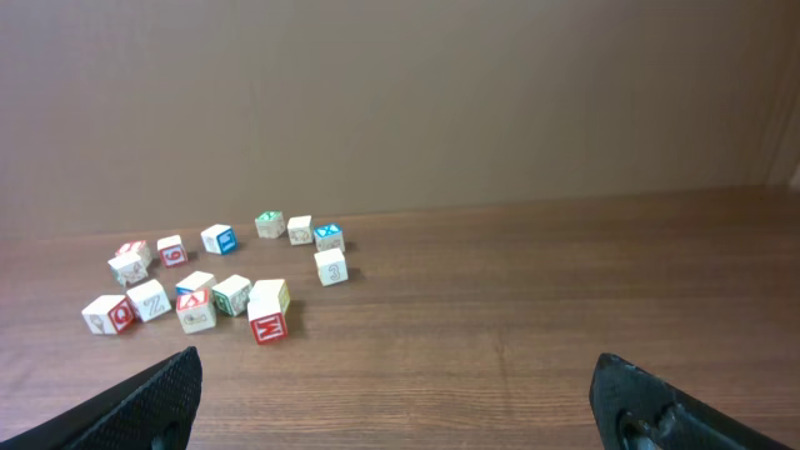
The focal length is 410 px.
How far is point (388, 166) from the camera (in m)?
0.608
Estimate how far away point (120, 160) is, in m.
0.615
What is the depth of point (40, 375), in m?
0.375
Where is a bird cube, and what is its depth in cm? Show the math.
Pixel: (148, 298)
Endpoints: (142, 285), (157, 316)
Span in pixels = sqrt((157 - 142)**2 + (316 - 285)**2) = 34 px
Physical span ~ 3.8 cm
Depth = focal length * physical span / span in pixels = 410 * 3.8 / 34 = 45.8 cm
